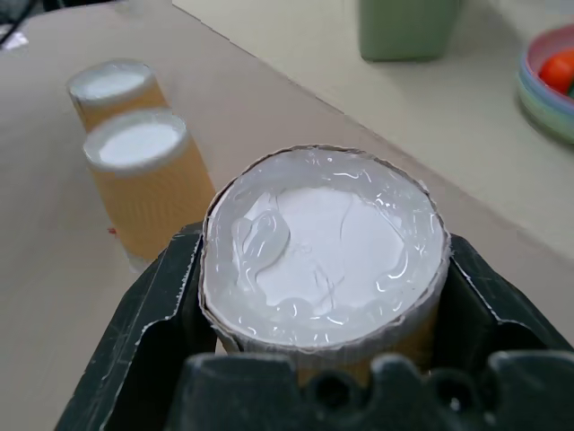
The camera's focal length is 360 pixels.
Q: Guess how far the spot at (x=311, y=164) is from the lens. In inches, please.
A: 3.5 in.
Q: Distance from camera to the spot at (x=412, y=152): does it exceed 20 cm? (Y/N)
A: Y.
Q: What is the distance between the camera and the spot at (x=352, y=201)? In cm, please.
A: 8.3 cm.
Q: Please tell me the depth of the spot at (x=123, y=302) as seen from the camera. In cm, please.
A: 6.2 cm.
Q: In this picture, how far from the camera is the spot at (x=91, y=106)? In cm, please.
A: 22.0 cm.
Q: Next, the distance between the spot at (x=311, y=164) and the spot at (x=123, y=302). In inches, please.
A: 2.1 in.
